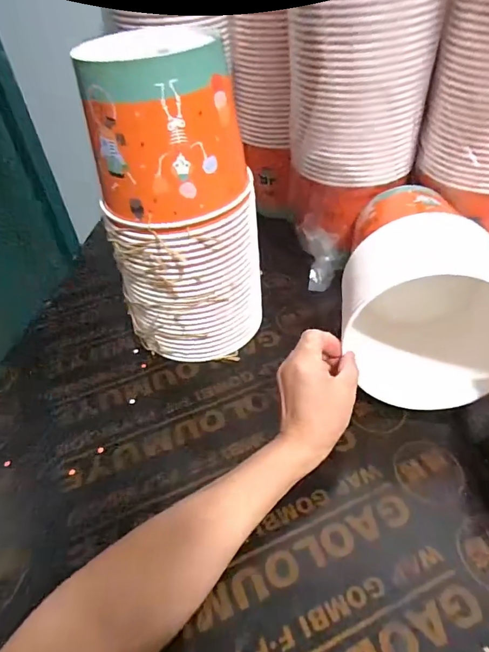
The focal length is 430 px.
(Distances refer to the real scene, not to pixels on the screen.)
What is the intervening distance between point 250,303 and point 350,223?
0.619 feet

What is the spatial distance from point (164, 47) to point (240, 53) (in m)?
0.297

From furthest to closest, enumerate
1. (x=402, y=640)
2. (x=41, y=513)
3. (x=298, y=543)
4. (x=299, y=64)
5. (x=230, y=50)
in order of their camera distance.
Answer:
1. (x=230, y=50)
2. (x=299, y=64)
3. (x=41, y=513)
4. (x=298, y=543)
5. (x=402, y=640)

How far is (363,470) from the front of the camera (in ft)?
1.384

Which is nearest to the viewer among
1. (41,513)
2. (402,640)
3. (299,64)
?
(402,640)

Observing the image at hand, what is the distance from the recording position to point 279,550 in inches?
14.71

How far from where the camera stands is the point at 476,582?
1.148 feet

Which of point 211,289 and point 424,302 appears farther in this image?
point 424,302

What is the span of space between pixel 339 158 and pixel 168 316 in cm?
29.7

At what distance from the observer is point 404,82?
497mm

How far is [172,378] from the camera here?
528 mm

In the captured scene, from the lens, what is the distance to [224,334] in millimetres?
533

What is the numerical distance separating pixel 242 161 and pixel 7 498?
41.0 centimetres

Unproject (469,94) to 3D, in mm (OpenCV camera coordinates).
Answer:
(254, -261, 487)

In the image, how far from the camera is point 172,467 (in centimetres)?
43.9

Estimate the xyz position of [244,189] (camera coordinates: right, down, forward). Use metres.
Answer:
(0.000, -0.143, 0.455)

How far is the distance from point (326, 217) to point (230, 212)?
0.227m

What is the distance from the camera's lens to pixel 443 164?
0.544m

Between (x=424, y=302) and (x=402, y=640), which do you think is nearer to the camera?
(x=402, y=640)

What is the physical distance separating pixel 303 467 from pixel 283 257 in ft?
1.467

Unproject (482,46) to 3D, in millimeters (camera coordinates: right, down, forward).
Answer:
(252, -296, 457)

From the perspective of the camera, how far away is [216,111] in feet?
1.250

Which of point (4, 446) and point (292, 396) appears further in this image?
point (4, 446)
